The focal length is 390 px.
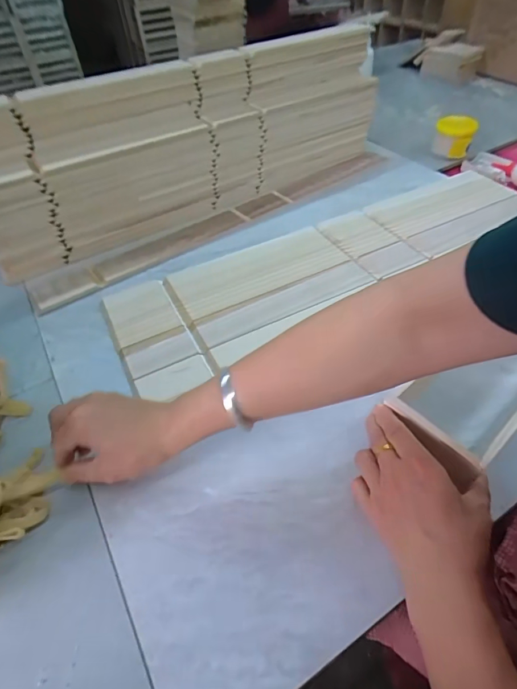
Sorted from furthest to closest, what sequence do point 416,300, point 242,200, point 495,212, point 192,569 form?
point 242,200
point 495,212
point 192,569
point 416,300

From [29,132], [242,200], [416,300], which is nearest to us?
[416,300]

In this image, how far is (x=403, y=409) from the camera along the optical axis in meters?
0.376

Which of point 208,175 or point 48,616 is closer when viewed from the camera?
point 48,616

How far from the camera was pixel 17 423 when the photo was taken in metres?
0.443

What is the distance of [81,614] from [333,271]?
1.649ft

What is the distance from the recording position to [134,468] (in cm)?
33.7

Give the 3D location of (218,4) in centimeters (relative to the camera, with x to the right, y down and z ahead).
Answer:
(-8.7, -74.4, 85.2)

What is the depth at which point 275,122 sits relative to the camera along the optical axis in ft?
2.319

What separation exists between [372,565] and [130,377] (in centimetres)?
32.9

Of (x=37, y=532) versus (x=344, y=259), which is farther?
(x=344, y=259)

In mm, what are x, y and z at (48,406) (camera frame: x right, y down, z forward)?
(-253, 75, 468)

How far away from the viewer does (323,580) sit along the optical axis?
331 mm

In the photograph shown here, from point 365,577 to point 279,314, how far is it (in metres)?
0.322

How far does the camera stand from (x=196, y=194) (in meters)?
0.714

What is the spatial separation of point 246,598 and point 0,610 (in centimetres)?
20.3

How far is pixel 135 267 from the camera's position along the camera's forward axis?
631mm

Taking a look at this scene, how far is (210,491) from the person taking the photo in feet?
1.269

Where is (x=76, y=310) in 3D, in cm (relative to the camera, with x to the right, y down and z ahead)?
(-26.6, -5.0, 56.7)

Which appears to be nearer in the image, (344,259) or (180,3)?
(344,259)

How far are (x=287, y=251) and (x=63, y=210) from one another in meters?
0.354

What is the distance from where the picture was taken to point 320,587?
32.8 centimetres

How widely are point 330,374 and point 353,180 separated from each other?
0.625 m
